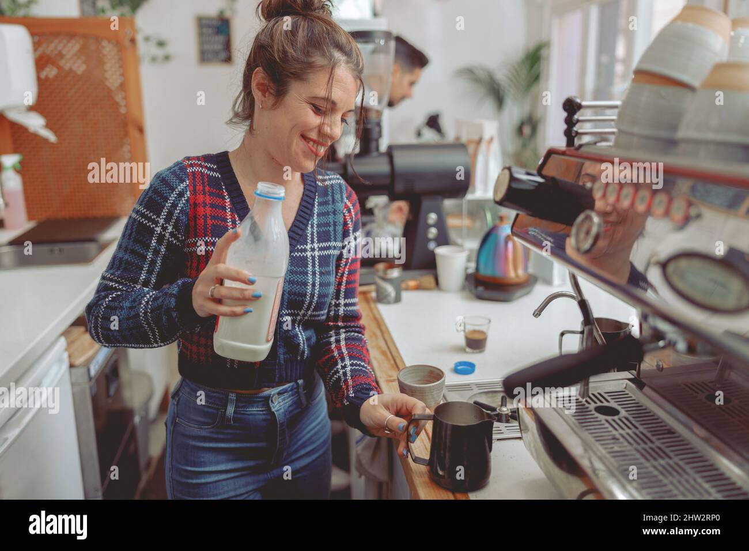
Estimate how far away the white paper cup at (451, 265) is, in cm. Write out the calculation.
Opposite edges: (451, 245), (451, 292)
Real span: about 15.2 cm
Apparent span = 292 - 245 = 47 px
Focal length: about 610 px
Distance from the camera = focal length * real span / apparent span = 610 * 15.2 / 47 = 197.3 cm
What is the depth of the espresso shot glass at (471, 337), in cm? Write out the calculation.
Opposite edges: (473, 315), (473, 353)
Real span: about 9.1 cm
Apparent span = 353 - 315 = 38 px
Distance from the camera = focal length * real span / apparent span = 610 * 9.1 / 38 = 146.1 cm
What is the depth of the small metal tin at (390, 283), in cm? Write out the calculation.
Opposite edges: (388, 262), (387, 304)
Real span: about 13.0 cm
Apparent span = sqrt((388 - 387)^2 + (304 - 262)^2) = 42 px
Distance from the camera = focal length * real span / apparent span = 610 * 13.0 / 42 = 188.8 cm
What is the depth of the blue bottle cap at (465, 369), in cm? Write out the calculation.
Opposite edges: (452, 368), (475, 368)
Real span: about 5.2 cm
Apparent span = 475 - 452 = 23 px
Distance from the camera = focal length * real span / apparent span = 610 * 5.2 / 23 = 137.9 cm
